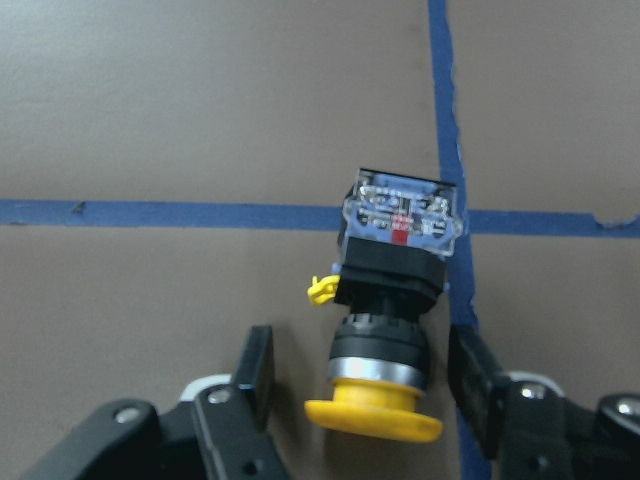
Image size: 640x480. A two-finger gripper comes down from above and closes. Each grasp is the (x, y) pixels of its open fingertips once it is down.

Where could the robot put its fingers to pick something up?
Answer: [[276, 288], [461, 322]]

